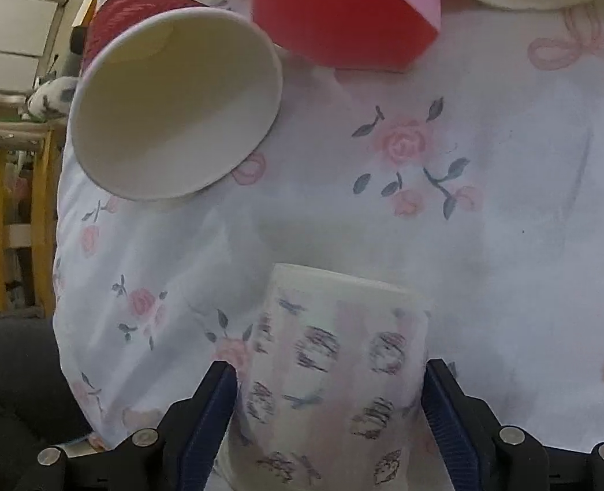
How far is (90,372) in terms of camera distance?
0.666 ft

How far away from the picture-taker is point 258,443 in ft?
0.294

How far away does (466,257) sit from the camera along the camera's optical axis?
0.115 m

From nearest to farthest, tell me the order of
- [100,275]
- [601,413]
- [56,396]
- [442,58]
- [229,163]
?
[601,413] < [442,58] < [229,163] < [100,275] < [56,396]

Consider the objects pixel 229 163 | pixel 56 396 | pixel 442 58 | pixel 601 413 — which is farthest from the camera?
pixel 56 396

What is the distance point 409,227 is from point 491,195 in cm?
3.2

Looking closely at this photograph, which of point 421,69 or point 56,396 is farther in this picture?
point 56,396

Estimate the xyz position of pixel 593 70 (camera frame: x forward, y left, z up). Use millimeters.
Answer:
(86, -104, 68)

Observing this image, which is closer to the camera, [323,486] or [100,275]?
[323,486]

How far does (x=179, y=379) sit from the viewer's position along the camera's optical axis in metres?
0.172

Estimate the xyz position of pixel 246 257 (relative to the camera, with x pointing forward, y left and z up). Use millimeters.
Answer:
(158, 25, -5)

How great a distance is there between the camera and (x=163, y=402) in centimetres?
17.7

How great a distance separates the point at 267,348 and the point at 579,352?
0.104 metres

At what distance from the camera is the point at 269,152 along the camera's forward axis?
0.155 m

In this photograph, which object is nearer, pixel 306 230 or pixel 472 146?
pixel 472 146

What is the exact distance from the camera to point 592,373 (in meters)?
0.085

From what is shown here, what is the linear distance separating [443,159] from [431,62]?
0.040 m

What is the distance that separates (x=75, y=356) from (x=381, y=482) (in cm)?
22.2

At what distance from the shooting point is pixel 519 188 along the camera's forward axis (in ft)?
0.344

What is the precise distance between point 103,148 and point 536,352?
0.174m

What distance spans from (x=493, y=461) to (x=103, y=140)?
157mm

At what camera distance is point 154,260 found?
0.183m

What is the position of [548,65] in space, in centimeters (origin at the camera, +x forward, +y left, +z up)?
(9.6, -8.8, 6.9)
